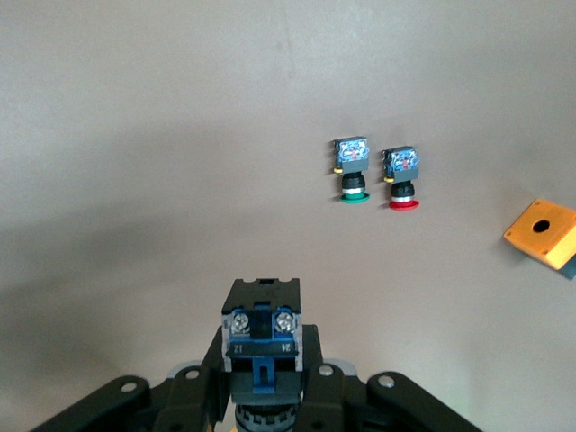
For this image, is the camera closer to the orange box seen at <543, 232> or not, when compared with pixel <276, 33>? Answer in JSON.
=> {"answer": false}
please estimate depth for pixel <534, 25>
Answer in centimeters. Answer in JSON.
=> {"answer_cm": 41.8}
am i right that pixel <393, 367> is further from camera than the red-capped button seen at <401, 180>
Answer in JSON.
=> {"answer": true}
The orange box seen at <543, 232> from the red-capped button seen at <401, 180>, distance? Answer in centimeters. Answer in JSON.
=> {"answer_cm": 21.7}
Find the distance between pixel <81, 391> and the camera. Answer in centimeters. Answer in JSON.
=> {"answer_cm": 48.9}
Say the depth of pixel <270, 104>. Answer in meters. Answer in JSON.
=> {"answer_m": 0.402}
